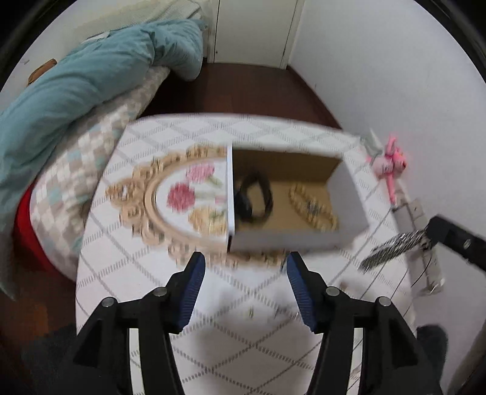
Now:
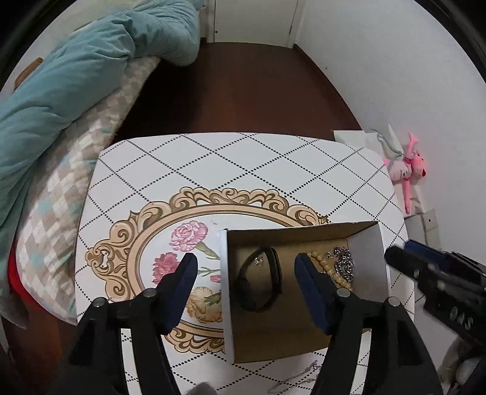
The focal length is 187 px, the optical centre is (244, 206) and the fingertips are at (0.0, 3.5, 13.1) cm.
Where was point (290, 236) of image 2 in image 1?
[279, 170]
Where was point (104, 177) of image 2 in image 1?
[129, 141]
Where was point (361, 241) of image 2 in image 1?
[339, 179]
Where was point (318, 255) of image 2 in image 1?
[303, 191]
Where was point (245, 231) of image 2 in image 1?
[246, 151]
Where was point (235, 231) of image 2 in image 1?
[238, 150]
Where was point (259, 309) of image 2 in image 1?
[256, 219]
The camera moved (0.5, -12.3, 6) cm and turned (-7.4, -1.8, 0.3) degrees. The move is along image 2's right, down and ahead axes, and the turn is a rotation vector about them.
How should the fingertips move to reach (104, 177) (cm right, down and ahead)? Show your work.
Match in image 1: (129, 141)
Lens distortion: too large to triangulate
Depth by eye ≈ 23.3 cm
Right of the camera ≈ -22.5 cm
Down from the camera ≈ -4.6 cm
From the fingertips = (right, down, depth) - fingertips = (-22.5, -4.6, 23.3) - (0.0, 3.5, 13.1) = (-22.5, -8.1, 10.2) cm
Is that point where the fingertips would close? no
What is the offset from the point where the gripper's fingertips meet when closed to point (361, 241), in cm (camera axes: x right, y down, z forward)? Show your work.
Match in image 1: (339, 179)
Lens distortion: too large to triangulate
Depth by eye ≈ 20.1 cm
Right of the camera ≈ 14.9 cm
Down from the camera ≈ 4.4 cm
From the fingertips = (right, down, depth) - fingertips = (14.9, 4.4, 20.1) - (0.0, 3.5, 13.1) = (14.9, 0.9, 7.0) cm
Is that point where the fingertips would close? no
